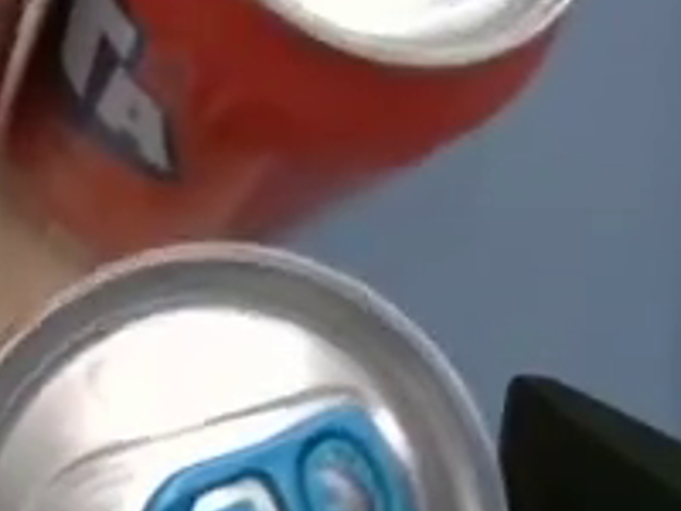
closer one (pixel (335, 362), pixel (18, 277)) ... pixel (335, 362)
pixel (93, 28) distance from lens (cm) ... 14
camera-to-pixel (430, 298) distance (cm) ... 30
pixel (502, 369) → pixel (301, 100) length (cm) ... 19
nearer the camera, pixel (301, 100) or pixel (42, 216) ... pixel (301, 100)
range pixel (335, 362) to pixel (42, 216) (cm) ... 12
pixel (502, 369) depth (from camera) (cm) ... 31
